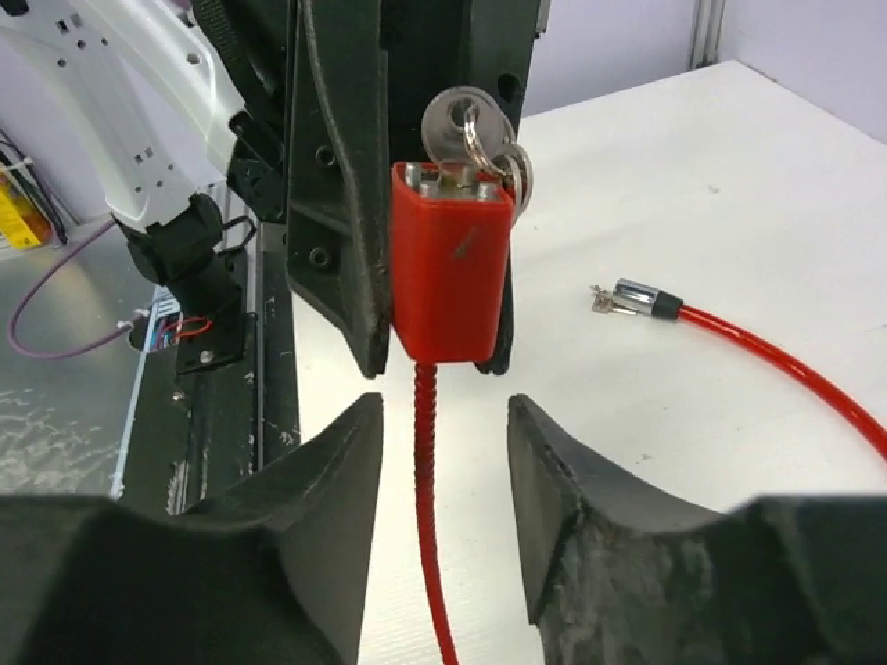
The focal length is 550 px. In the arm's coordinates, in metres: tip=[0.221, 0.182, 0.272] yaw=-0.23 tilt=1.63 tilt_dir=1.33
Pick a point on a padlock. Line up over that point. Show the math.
Padlock: at (446, 256)
Spot straight below the gripper: (446, 406)
Gap right in the image ~ 0.011 m
Gap up in the image ~ -0.019 m (measured parallel to the ground, though from here the point appears above the landing spot)
Image right, in the arm's axes = (cos(yaw), sin(yaw)) = (cos(-0.23), sin(-0.23)) = (0.974, -0.228)
Image up, in the arm's axes = (-sin(yaw), cos(yaw)) = (0.228, 0.974)
Move = gap right * image right + gap up * image up = 0.011 * (0.974, -0.228) + (-0.019) * (0.228, 0.974) = (0.006, -0.021) m
New position = tip + move = (0.221, 0.182) + (0.006, -0.021) = (0.227, 0.161) m
Distance to move = sqrt(0.006**2 + (-0.021)**2) = 0.022 m
Already lined up (within 0.02 m)? 0.022 >= 0.02, so no
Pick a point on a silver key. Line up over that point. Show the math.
Silver key: at (459, 121)
Spot straight below the gripper: (446, 406)
Gap right in the image ~ 0.015 m
Gap up in the image ~ 0.002 m
Image right, in the arm's axes = (cos(yaw), sin(yaw)) = (cos(-0.23), sin(-0.23)) = (0.974, -0.228)
Image up, in the arm's axes = (-sin(yaw), cos(yaw)) = (0.228, 0.974)
Move = gap right * image right + gap up * image up = 0.015 * (0.974, -0.228) + 0.002 * (0.228, 0.974) = (0.015, -0.001) m
New position = tip + move = (0.221, 0.182) + (0.015, -0.001) = (0.236, 0.181) m
Distance to move = sqrt(0.015**2 + (-0.001)**2) = 0.015 m
Already lined up (within 0.02 m)? 0.015 < 0.02, so yes
